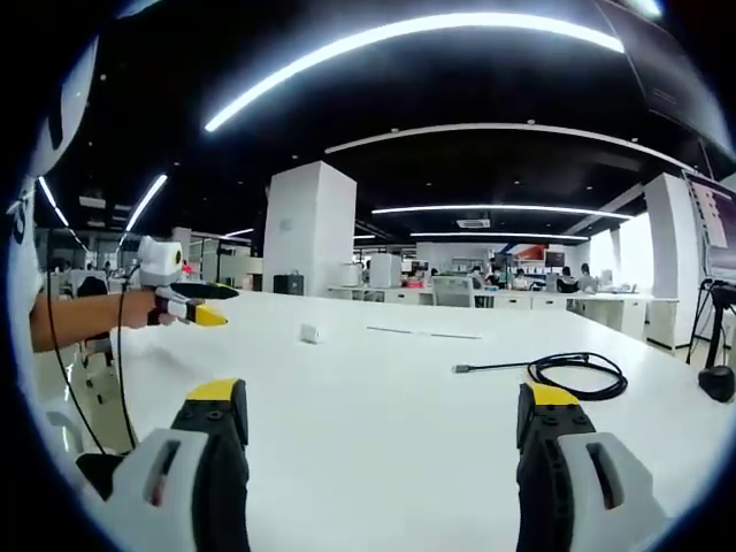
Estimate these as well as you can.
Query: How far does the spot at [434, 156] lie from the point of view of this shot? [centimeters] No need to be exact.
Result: 325 cm or so.
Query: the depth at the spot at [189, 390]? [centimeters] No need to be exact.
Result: The camera is 20 cm from the spot at [189, 390].
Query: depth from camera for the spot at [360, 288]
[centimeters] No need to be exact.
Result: It's roughly 292 cm from the lens.
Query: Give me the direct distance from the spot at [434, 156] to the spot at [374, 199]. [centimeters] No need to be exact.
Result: About 199 cm.
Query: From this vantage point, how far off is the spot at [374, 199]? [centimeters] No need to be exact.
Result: Around 500 cm.
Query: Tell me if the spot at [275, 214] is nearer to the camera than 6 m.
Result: Yes
